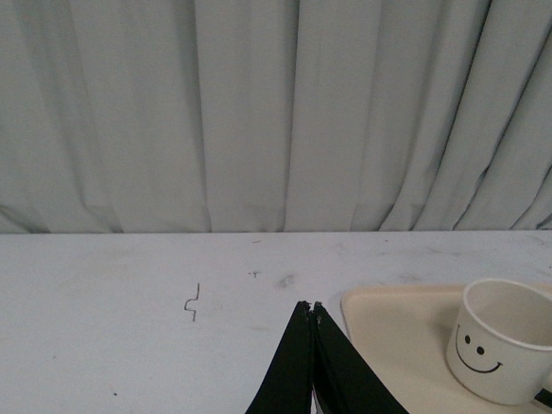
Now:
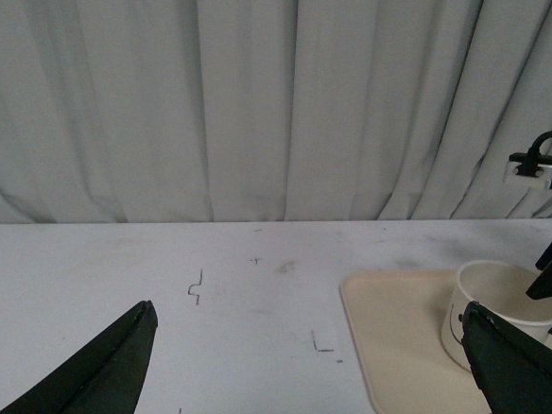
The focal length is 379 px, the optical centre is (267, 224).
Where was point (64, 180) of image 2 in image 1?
[58, 190]
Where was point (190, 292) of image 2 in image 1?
[186, 307]
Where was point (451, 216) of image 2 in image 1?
[454, 228]
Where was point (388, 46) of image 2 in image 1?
[392, 55]
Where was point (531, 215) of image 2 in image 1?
[536, 227]
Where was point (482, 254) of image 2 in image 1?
[487, 268]
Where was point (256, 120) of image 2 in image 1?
[255, 130]
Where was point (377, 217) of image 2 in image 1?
[379, 228]
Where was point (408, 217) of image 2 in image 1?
[410, 229]
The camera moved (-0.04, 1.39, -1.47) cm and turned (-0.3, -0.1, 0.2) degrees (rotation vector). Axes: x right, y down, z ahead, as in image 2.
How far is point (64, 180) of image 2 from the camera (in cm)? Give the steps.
Match in image 1: (58, 190)
Lens distortion: small
Corrected for the turn = (58, 190) rotated by (0.3, 0.1, -0.2) degrees = (59, 189)
Shift in y = 189 - 180 = 9 px, too small to triangulate
Depth by eye: about 55.8 cm
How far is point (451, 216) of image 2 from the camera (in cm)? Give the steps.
Match in image 1: (454, 228)
Lens distortion: small
Corrected for the turn = (454, 228) rotated by (0.3, 0.1, -0.2) degrees = (455, 225)
Shift in y = 225 - 216 = 9 px, too small to triangulate
Depth by eye: about 64.4 cm
